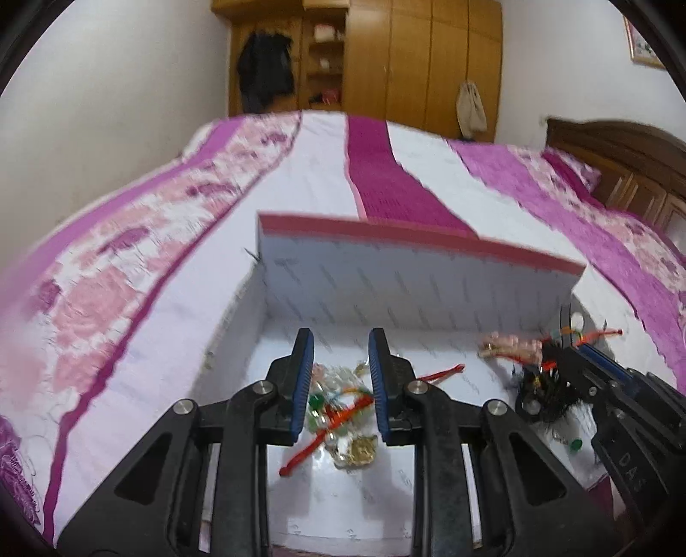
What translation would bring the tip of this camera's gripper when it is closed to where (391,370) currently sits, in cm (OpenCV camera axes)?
(1.8, -0.1, -4.6)

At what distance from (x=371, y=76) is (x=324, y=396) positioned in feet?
8.45

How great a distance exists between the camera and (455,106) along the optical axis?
78.01 inches

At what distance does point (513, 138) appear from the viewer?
70.28 inches

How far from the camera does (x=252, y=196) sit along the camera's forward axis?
0.42m

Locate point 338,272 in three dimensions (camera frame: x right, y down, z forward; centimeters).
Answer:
(0.0, 0.0, 17.9)

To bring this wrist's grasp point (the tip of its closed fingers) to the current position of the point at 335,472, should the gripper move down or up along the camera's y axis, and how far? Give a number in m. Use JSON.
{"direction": "down", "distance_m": 0.067}

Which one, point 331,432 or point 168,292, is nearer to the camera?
point 331,432

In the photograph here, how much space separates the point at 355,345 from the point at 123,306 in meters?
0.21

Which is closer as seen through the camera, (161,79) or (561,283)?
(561,283)

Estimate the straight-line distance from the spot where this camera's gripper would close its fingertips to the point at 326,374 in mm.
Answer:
35

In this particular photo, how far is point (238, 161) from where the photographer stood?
26.30 inches

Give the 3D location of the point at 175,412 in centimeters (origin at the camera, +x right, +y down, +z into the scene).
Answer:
(-5.2, 4.5, 6.3)

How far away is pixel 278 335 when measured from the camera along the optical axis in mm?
187

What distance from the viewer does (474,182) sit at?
703 millimetres

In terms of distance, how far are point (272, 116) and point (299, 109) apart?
187.1 centimetres

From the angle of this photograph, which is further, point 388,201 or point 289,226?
point 388,201

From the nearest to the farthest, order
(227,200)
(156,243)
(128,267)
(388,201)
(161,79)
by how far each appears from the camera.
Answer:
(128,267)
(156,243)
(227,200)
(388,201)
(161,79)

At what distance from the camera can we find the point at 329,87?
2321 mm

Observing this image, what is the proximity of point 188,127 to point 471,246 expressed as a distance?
8.647 ft

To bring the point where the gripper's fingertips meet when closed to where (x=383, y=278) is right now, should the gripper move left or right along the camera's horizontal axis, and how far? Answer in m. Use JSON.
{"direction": "right", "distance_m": 0.031}

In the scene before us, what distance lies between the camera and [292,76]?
226.0cm

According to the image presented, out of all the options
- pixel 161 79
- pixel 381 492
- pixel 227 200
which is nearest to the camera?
pixel 381 492

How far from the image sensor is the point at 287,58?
2.12 meters

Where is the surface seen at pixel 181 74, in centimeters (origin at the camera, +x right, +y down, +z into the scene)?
(-137.5, -173.4, 148.9)

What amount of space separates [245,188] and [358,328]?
15.16 inches

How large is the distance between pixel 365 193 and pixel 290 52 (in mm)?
2873
